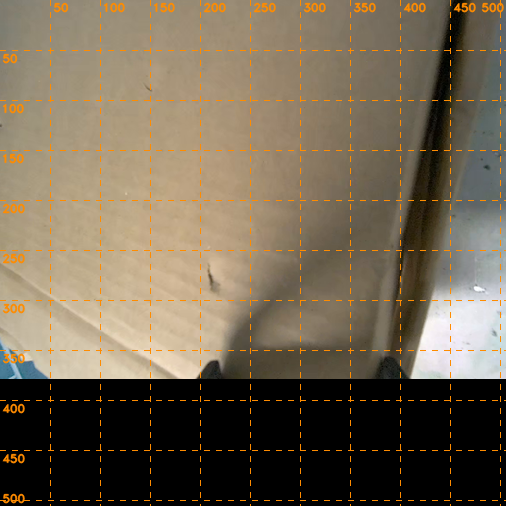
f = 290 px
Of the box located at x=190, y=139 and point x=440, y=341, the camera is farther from point x=440, y=341.
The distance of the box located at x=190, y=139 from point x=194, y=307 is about 55 mm.
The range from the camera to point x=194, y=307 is 105 mm.
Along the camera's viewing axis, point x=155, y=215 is 116 mm out.
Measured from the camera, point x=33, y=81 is 178 mm away.
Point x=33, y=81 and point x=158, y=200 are 116 mm apart.
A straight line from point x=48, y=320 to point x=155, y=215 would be 96 mm long.
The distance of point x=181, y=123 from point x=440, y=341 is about 166 mm.
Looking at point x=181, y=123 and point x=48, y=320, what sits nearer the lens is point x=181, y=123.
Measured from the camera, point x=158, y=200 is 115 mm away.
